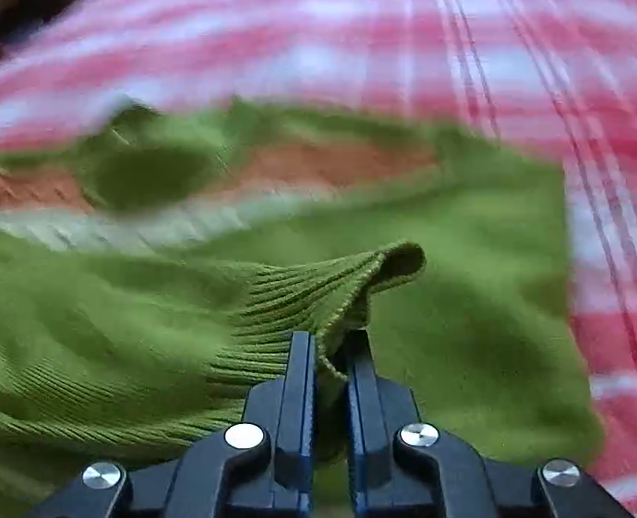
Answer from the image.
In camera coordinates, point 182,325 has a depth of 0.169 m.
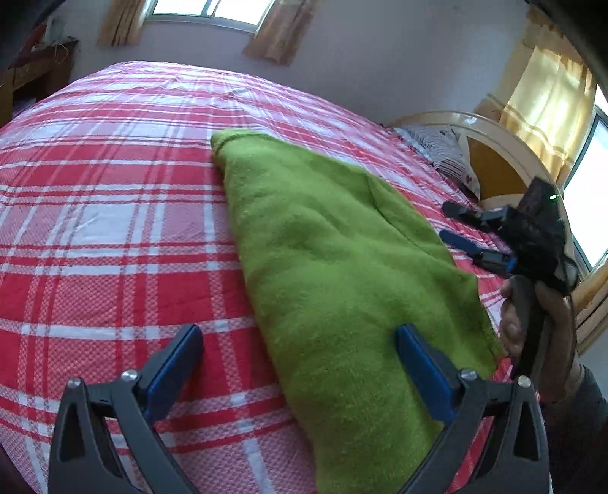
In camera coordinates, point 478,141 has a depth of 0.977 m.
